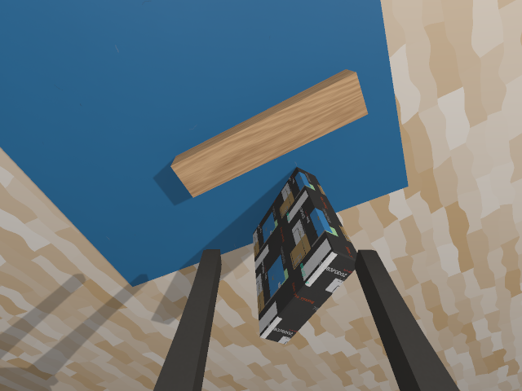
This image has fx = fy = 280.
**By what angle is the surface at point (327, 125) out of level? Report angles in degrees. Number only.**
0

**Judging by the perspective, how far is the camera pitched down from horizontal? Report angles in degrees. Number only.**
60

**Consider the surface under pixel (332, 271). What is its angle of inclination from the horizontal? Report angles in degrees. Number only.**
0

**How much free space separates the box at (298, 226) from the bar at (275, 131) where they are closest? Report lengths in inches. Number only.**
0.9

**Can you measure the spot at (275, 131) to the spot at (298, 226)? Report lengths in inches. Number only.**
2.6

